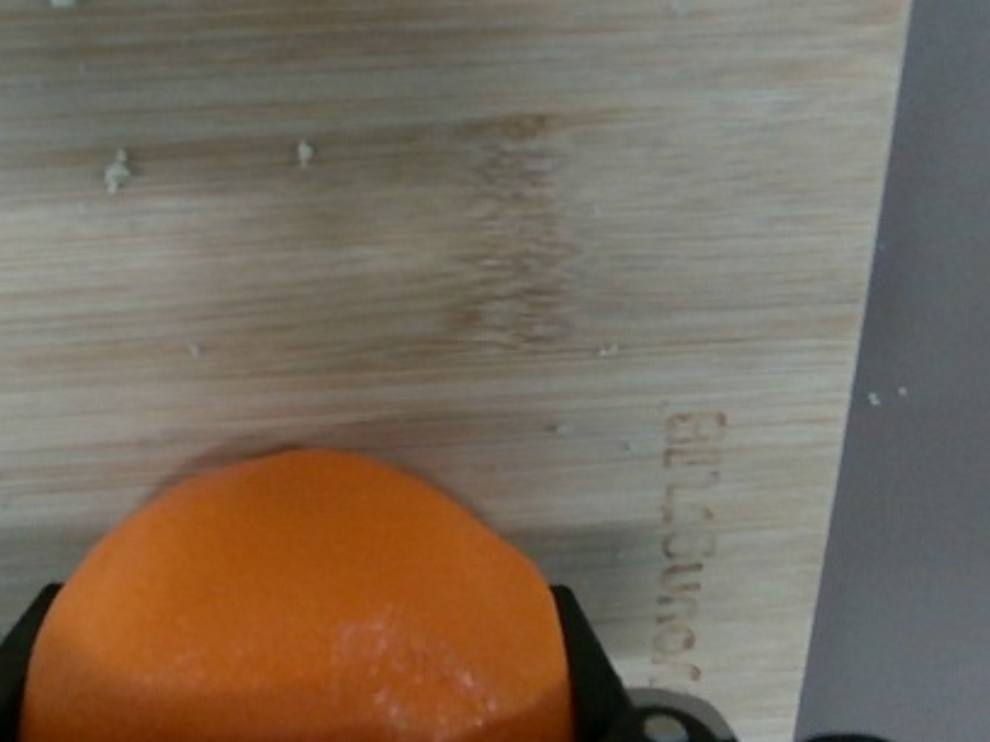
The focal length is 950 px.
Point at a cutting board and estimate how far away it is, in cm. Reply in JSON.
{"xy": [465, 166], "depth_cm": 13.3}
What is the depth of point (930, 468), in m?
0.175
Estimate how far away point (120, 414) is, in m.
0.144
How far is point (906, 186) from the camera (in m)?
0.154
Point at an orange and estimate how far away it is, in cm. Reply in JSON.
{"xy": [297, 653], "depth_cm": 11.0}
